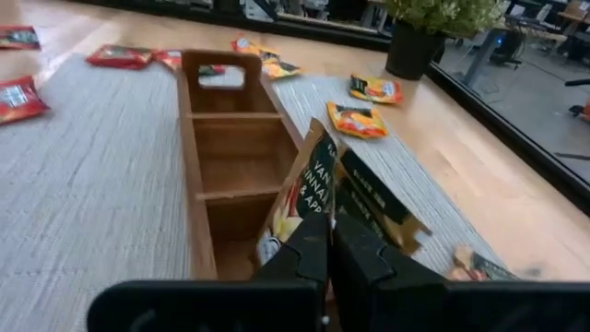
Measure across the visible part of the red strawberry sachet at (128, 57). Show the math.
Physical span ≈ 6.4 cm
Edge pixels: (92, 54), (150, 60)
Span in the image = √((150 − 92)² + (60 − 54)²) = 58 px
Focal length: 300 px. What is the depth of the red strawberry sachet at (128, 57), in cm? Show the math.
Distance = focal length × physical span ÷ span in the image = 300 × 6.4 ÷ 58 = 33.1 cm
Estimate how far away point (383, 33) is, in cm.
63.9
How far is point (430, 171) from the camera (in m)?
0.298
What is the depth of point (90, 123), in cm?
25.4
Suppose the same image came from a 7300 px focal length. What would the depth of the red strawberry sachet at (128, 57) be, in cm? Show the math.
Distance = focal length × physical span ÷ span in the image = 7300 × 6.4 ÷ 58 = 805.5 cm
